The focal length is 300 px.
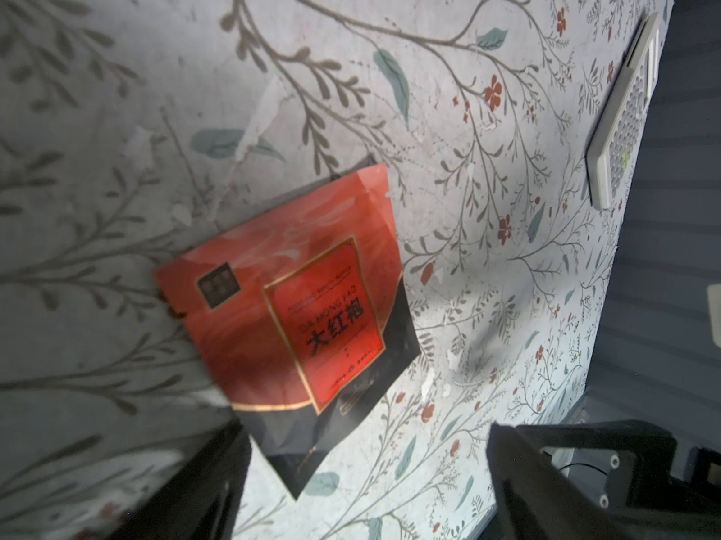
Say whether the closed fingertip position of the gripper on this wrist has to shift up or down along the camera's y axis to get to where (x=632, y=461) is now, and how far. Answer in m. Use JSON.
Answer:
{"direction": "down", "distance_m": 0.050}

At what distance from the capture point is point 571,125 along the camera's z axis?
232 mm

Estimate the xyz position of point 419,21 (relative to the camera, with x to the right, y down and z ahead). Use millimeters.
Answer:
(22, -87, 113)

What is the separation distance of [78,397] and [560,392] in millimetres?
461

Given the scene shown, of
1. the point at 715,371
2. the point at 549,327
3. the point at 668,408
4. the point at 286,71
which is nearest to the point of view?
the point at 286,71

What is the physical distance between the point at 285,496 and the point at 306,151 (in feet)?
0.384

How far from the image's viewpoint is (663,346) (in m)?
0.453

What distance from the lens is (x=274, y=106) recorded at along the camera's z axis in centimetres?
8.5

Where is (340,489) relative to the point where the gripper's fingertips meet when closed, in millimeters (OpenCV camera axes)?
(-10, 42, 40)

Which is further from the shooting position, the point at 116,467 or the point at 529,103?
the point at 529,103

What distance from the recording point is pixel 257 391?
3.70 inches

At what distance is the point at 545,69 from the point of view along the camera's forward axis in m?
0.186

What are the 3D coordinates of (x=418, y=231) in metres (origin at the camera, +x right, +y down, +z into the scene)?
(0.027, -0.016, 0.137)

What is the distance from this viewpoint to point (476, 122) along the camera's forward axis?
0.150 meters

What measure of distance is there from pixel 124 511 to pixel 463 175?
6.65 inches

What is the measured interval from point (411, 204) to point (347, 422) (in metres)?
0.090

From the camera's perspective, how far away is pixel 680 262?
1.413 feet

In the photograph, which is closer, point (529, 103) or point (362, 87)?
point (362, 87)

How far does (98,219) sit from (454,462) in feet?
0.766

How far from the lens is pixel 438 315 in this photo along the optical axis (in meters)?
0.161

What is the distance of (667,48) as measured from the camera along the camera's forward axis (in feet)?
1.373

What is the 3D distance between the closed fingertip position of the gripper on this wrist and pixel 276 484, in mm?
42

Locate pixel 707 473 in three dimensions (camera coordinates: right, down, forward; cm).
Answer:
(18.7, 10.3, 16.0)

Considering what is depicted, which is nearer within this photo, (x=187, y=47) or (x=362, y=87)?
(x=187, y=47)

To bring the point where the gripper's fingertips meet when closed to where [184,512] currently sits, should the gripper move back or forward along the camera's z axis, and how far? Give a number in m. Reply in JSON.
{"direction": "back", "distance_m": 0.030}

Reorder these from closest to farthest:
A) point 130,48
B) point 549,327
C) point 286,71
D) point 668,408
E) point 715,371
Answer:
point 130,48, point 286,71, point 549,327, point 715,371, point 668,408

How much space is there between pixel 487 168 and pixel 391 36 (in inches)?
3.41
